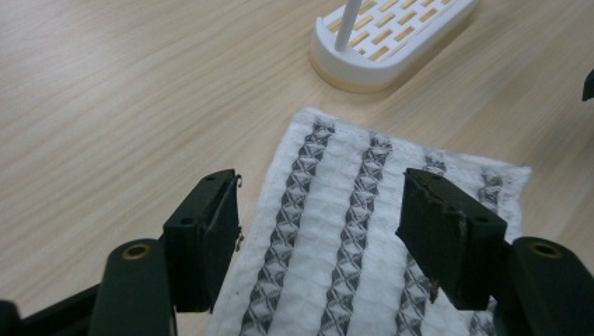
Depth estimate for the spot at pixel (x=143, y=73), please. 20.2 centimetres
Depth to the spot at pixel (x=391, y=322), please. 14.7 centimetres
What depth does the camera see the spot at pixel (x=493, y=94) at? 21.7 centimetres
